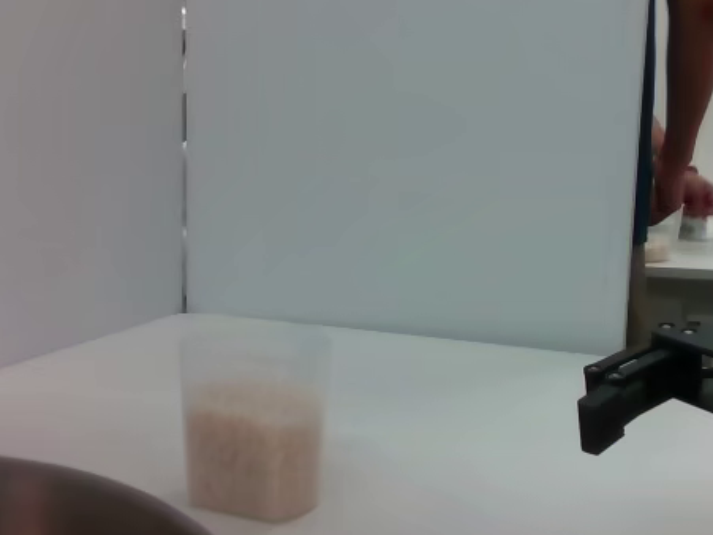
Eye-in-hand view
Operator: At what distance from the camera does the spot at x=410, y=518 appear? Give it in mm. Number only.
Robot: 439
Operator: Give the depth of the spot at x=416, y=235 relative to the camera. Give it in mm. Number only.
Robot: 795
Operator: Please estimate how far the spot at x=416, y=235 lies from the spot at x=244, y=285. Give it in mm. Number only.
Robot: 169
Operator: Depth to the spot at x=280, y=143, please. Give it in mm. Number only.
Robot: 828
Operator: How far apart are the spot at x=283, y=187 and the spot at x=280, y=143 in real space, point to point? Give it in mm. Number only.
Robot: 38
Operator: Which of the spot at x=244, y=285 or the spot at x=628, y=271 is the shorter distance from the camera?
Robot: spot at x=628, y=271
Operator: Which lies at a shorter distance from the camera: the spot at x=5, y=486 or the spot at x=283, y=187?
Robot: spot at x=5, y=486
